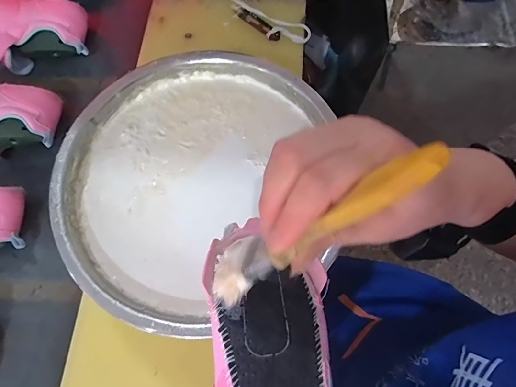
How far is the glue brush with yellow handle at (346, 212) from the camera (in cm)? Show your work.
Endpoints: (212, 292), (444, 143)
True size ≈ 14.9 cm
Size in the image = √((444 - 212)² + (292 - 143)²) = 276 px
Focal length ≈ 340 px
Distance = focal length × true size / size in the image = 340 × 14.9 / 276 = 18.4 cm
